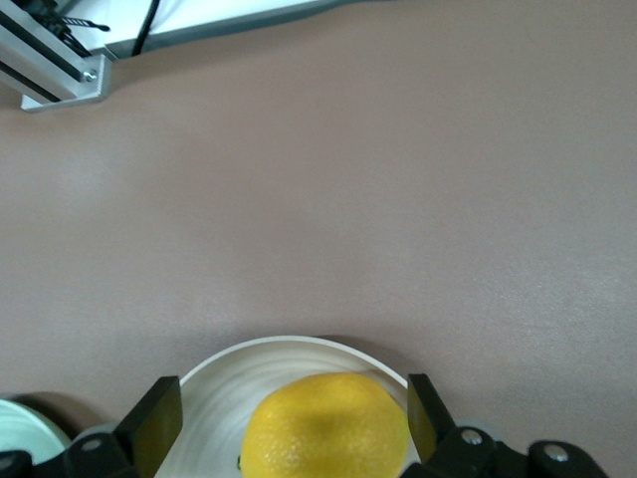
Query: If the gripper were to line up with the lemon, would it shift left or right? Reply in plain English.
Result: Relative to the gripper, the lemon is on the right.
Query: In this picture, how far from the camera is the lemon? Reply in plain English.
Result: The lemon lies at roughly 174 mm from the camera.
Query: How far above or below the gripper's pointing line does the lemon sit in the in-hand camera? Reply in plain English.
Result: In the tool frame, the up-or-down offset from the tool line to the lemon is 25 mm down.
